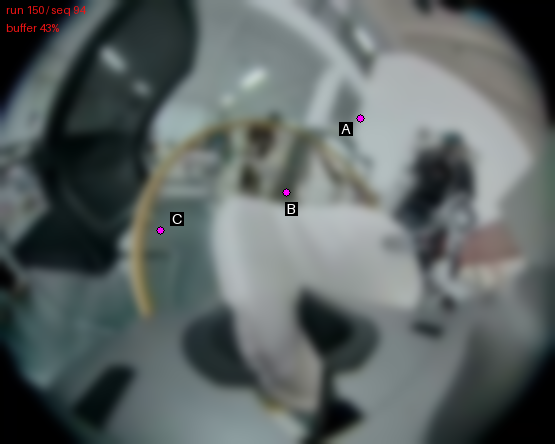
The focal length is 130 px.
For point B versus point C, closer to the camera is point C.
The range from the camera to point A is 5.9ft.
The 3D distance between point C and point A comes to 10.8ft.
